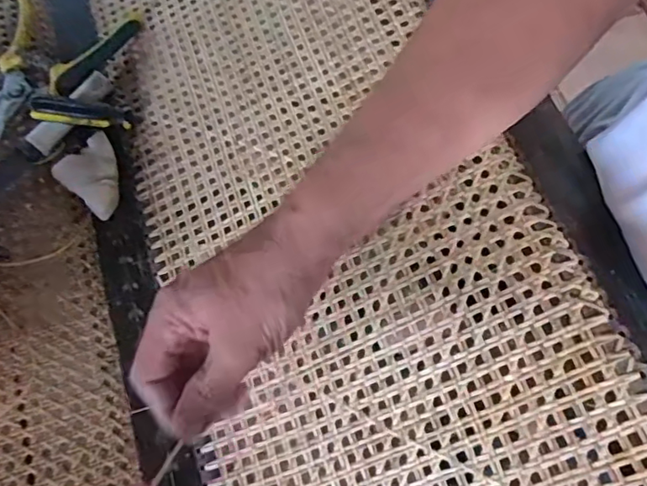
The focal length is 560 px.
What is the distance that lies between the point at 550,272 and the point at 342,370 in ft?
0.523

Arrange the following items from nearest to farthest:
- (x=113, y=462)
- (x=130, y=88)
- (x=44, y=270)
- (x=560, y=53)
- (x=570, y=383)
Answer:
(x=560, y=53), (x=570, y=383), (x=113, y=462), (x=44, y=270), (x=130, y=88)

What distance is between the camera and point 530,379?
354 mm

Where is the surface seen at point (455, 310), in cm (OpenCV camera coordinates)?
(9.1, 4.7, 38.4)

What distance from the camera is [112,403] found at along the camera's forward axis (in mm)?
431

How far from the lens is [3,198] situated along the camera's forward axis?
503mm

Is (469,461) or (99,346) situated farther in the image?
(99,346)

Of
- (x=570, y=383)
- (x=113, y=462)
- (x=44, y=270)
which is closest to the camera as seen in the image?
(x=570, y=383)

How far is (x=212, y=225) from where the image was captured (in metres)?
0.478

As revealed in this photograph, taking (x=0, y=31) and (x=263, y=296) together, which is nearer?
(x=263, y=296)

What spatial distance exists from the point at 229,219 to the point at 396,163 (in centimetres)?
21.0

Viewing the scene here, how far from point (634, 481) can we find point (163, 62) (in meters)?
0.514

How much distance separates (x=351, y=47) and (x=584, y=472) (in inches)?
14.00

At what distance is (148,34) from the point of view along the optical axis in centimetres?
57.0

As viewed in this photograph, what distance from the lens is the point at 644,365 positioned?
33.5 cm

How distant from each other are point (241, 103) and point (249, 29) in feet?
0.252

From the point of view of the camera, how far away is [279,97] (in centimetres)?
48.6

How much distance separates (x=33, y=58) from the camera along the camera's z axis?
554 millimetres

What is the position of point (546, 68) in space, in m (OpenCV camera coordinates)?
(0.118, -0.092, 0.295)

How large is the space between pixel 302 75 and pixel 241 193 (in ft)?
0.381

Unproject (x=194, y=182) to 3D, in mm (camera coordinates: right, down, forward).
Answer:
(-115, -54, 496)

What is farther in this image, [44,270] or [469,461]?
[44,270]

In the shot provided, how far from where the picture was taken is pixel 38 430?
0.419m
